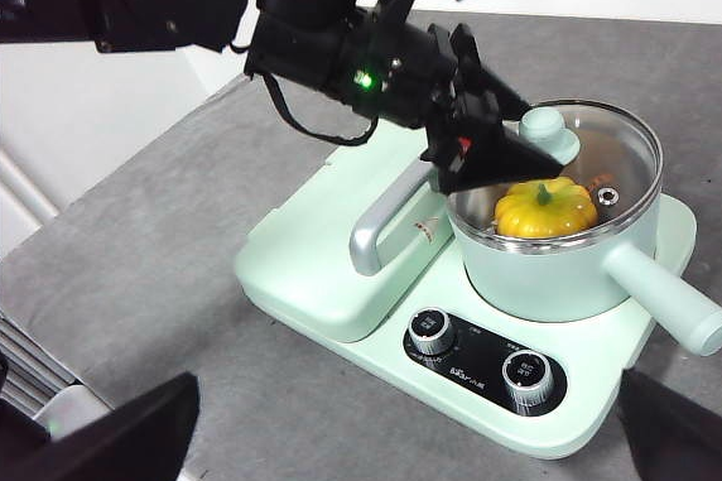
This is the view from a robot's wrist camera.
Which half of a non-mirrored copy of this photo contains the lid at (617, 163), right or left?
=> right
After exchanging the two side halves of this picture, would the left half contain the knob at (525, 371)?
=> yes
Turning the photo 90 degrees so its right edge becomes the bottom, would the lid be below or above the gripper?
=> below
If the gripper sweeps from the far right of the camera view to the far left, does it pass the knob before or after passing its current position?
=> before
